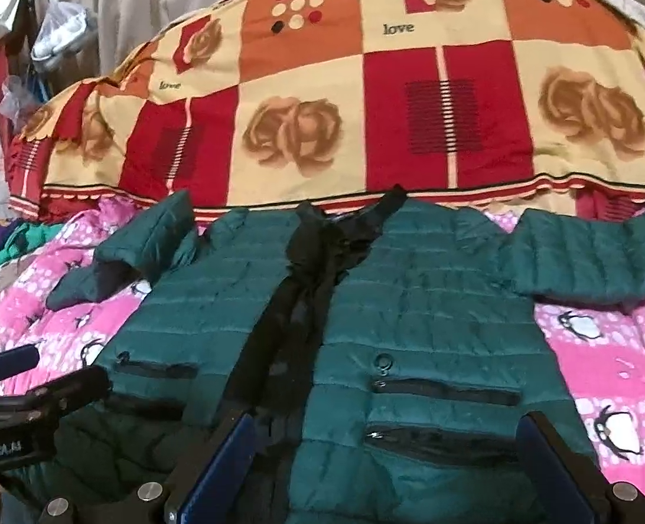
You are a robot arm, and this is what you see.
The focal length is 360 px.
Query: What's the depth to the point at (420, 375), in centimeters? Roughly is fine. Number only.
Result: 26
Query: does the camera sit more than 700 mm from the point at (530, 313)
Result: no
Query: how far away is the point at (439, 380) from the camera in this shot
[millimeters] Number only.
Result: 256
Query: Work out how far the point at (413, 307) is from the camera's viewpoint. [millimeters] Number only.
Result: 335
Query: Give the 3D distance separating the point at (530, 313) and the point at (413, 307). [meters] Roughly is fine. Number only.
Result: 0.12
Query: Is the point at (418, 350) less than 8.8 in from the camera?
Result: no
